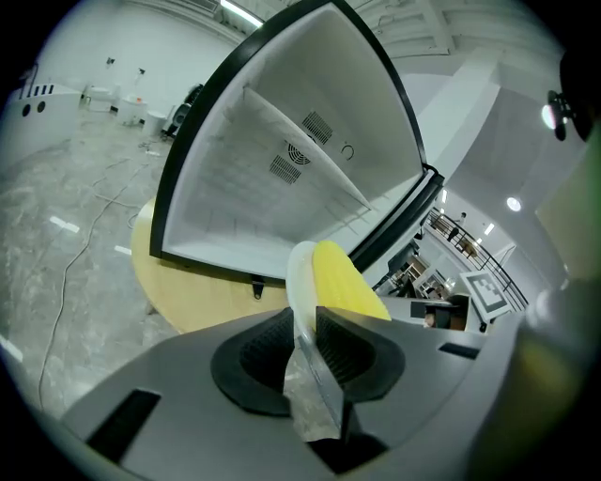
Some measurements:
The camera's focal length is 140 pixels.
Which sits further from the lens, the spot at [300, 223] or the spot at [243, 301]?
=> spot at [300, 223]
Work out how far the spot at [207, 132] is from the camera's viewpoint. (in millimeters) Digits only.
=> 119
the depth at the spot at [214, 282]? (in millimeters) Digits only.
=> 256
camera to the spot at [395, 138] distance pls
(in millimeters) Digits only.
=> 239
Which is at less depth: the spot at [406, 253] or the spot at [230, 265]?
=> spot at [230, 265]
Distance between the spot at [230, 265] and the spot at [214, 282] please
(in millimeters) Digits only.
=> 56
